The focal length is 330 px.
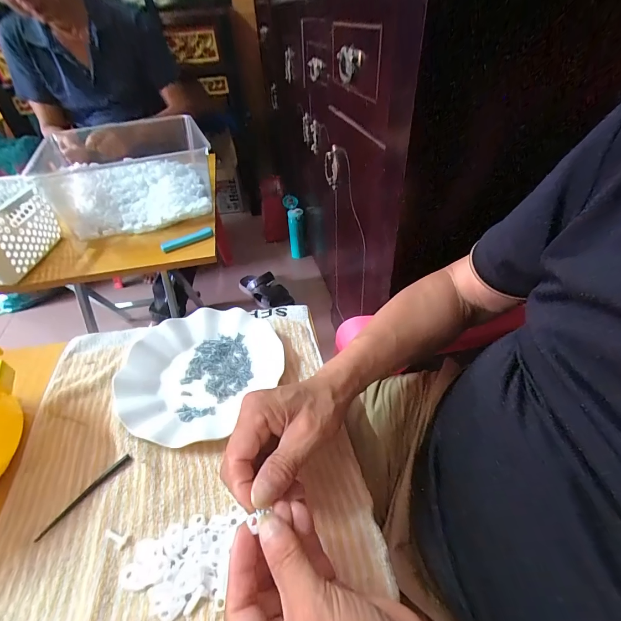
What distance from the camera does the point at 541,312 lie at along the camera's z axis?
258 millimetres

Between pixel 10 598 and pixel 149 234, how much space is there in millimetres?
563

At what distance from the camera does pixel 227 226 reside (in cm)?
150.9

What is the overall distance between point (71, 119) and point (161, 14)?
49.5 centimetres

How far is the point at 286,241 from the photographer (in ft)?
5.286

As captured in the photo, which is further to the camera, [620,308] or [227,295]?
[227,295]

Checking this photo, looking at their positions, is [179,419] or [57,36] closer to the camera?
[179,419]

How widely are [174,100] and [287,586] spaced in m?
1.311

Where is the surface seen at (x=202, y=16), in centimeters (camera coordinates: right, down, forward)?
(-41.9, -114.4, 130.3)

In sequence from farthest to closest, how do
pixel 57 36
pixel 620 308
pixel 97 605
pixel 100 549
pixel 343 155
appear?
pixel 57 36, pixel 343 155, pixel 100 549, pixel 97 605, pixel 620 308

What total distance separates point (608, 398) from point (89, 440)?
0.438 metres

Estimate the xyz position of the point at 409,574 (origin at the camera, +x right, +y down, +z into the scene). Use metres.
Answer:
(0.093, 0.247, 0.314)

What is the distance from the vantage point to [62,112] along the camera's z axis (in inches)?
41.64

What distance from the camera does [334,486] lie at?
0.955 feet

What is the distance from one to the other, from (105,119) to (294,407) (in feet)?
4.466

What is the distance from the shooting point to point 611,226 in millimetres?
214

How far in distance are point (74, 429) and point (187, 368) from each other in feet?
0.408

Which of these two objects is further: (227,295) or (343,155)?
(227,295)

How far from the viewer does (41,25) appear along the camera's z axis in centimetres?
86.9

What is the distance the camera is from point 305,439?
246 millimetres

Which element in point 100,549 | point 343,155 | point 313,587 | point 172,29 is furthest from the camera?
point 172,29

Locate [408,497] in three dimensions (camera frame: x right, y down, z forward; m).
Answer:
(0.100, 0.192, 0.342)

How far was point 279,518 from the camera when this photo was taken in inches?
8.85
